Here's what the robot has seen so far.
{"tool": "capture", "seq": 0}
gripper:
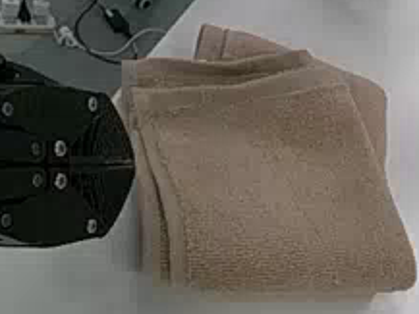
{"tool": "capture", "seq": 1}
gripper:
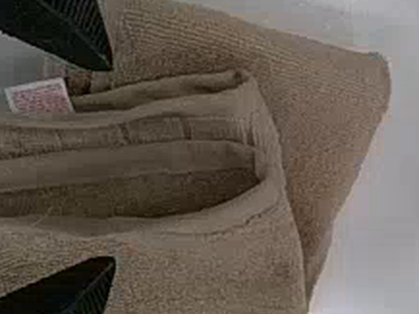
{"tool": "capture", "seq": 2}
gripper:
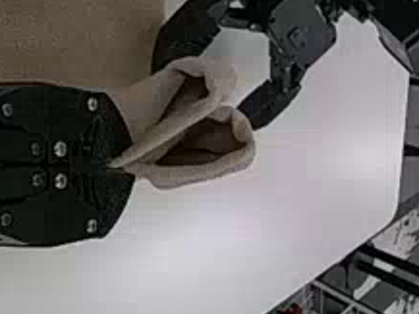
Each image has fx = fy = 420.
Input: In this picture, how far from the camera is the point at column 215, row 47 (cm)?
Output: 45 centimetres
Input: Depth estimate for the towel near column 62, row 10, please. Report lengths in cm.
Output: 34 centimetres
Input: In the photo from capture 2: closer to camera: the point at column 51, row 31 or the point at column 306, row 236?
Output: the point at column 51, row 31
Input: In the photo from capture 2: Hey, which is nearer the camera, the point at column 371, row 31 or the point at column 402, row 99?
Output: the point at column 371, row 31
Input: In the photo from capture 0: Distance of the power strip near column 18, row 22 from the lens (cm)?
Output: 140 centimetres
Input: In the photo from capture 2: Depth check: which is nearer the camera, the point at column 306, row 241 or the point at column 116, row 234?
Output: the point at column 116, row 234
